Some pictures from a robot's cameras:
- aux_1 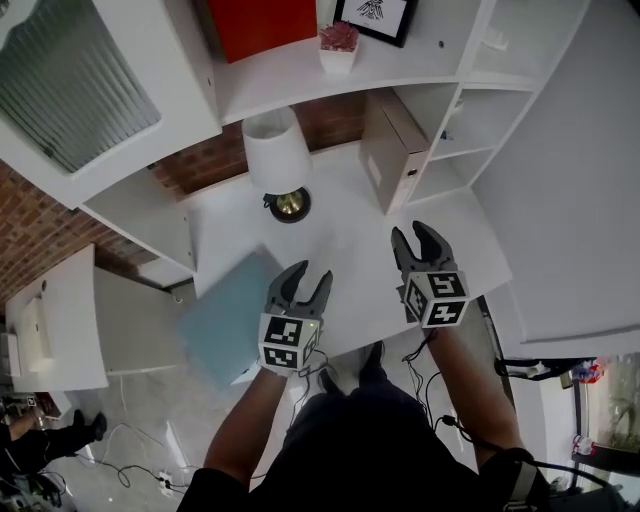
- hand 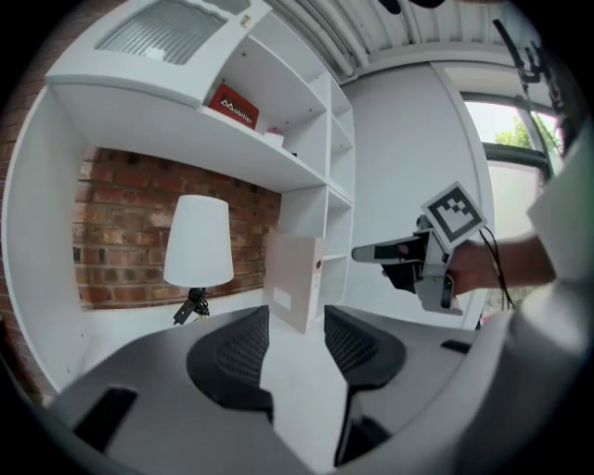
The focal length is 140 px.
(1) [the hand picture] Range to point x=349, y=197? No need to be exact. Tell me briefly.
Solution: That's 632 mm.
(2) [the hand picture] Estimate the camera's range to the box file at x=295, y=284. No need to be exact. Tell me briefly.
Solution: 445 mm from the camera.
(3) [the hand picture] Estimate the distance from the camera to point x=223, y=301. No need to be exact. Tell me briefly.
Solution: About 438 mm.
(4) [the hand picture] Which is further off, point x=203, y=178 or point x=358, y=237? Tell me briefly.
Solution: My answer is point x=358, y=237.
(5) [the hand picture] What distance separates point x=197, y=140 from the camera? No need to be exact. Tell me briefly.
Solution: Around 231 mm.
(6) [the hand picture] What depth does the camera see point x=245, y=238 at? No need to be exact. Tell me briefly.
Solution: Roughly 581 mm.
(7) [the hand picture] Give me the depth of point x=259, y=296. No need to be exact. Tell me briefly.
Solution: Around 560 mm.
